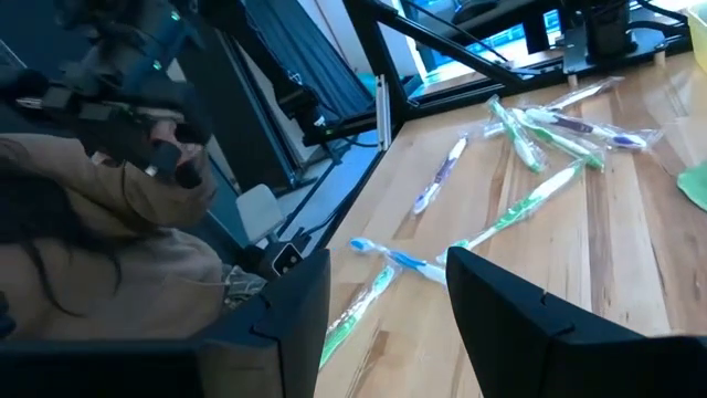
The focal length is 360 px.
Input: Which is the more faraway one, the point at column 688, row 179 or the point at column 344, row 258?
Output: the point at column 344, row 258
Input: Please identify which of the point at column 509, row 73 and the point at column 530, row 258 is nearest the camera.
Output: the point at column 530, row 258
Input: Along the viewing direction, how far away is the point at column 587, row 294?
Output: about 28.0 cm
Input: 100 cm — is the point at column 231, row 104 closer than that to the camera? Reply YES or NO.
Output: NO
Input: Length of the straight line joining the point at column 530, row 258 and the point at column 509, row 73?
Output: about 39.2 cm
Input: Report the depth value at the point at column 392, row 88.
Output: about 70.1 cm
